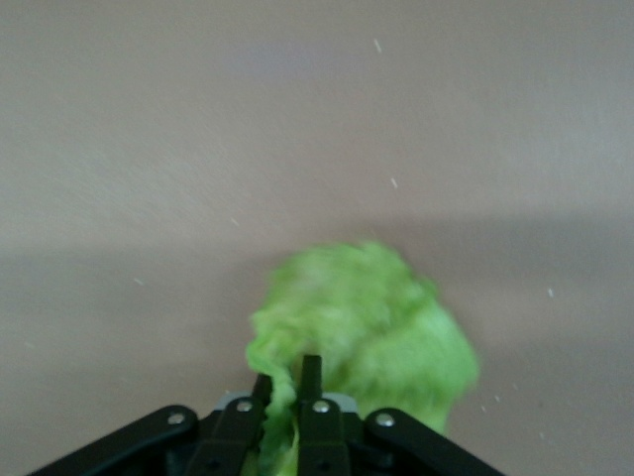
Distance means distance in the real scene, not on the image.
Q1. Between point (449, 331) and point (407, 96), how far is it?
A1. 3.9 inches.

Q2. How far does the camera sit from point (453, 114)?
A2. 6.3 inches.

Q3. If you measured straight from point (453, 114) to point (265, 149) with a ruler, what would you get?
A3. 3.2 inches.

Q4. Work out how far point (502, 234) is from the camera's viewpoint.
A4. 6.4 inches.

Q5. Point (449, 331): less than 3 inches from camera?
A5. No.

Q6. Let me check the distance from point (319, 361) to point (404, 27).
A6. 5.5 inches.

